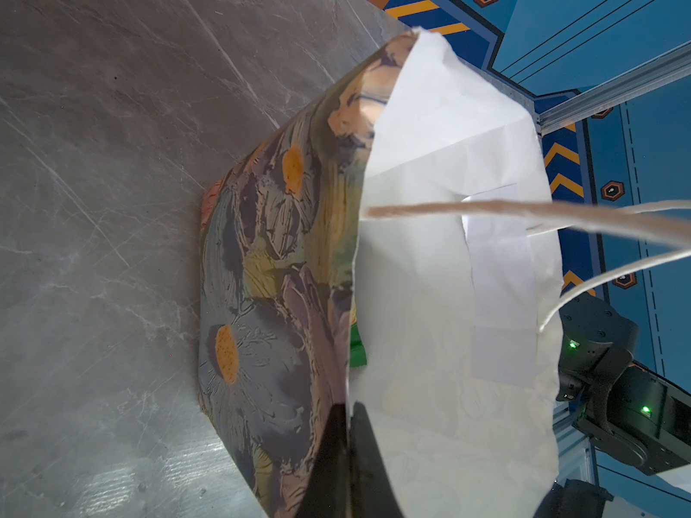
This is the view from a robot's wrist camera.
depth difference (the spot at pixel [160, 109] farther than the upright paper bag located at [267, 269]) (inches): 6.4
depth difference (the spot at pixel [502, 153] farther than the spot at pixel [327, 432]) (inches): 3.8
depth difference (the spot at pixel [142, 257] farther than the spot at pixel [518, 127]) (inches): 4.8
depth difference (the spot at pixel [422, 17] farther than the spot at pixel [28, 351]) (inches): 10.3
spatial distance the spot at pixel [422, 17] to the upright paper bag located at [267, 269] (inches): 22.4
